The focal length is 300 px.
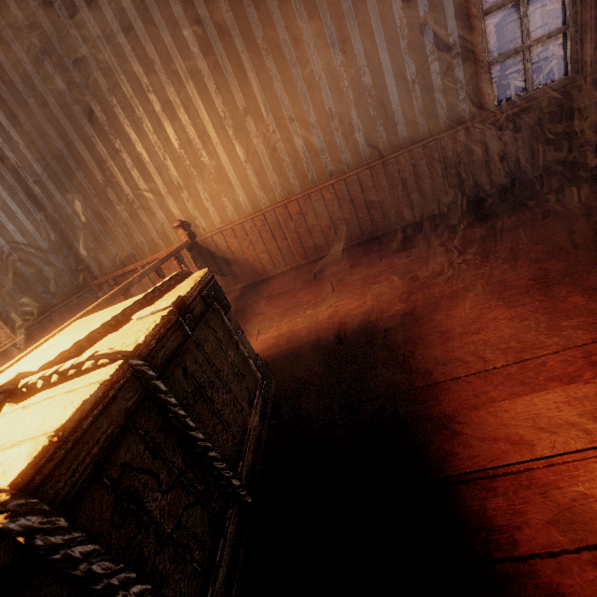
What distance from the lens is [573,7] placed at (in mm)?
2844

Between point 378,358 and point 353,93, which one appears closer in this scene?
point 378,358

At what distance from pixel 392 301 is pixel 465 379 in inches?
37.6

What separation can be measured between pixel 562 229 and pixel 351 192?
81.9 inches

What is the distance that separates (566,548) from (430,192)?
11.4 feet

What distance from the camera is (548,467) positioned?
1019 mm

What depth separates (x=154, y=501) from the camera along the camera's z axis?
898 mm

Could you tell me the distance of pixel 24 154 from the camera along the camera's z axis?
3666mm

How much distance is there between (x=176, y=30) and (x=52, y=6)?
1.27 meters

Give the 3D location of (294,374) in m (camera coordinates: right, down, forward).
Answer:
(-0.03, 0.52, 2.03)

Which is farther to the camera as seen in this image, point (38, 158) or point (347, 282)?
point (38, 158)

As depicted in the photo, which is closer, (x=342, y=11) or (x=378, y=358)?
(x=378, y=358)

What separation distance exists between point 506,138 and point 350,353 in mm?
3177

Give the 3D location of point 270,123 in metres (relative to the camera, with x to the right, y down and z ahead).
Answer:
(-0.31, -1.99, 3.39)

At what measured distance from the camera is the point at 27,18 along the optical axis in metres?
3.08

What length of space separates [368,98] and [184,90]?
6.65ft

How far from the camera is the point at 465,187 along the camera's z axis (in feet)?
11.6

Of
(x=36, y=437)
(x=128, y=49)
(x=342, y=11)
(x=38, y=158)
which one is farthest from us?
(x=38, y=158)

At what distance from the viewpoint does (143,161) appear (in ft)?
11.9

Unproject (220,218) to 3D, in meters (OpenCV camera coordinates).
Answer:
(-1.01, -1.04, 3.89)

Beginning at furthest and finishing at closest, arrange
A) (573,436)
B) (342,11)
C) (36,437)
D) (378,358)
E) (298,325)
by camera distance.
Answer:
(342,11)
(298,325)
(378,358)
(573,436)
(36,437)

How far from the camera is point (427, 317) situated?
1984 millimetres

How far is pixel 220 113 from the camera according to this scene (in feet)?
11.1
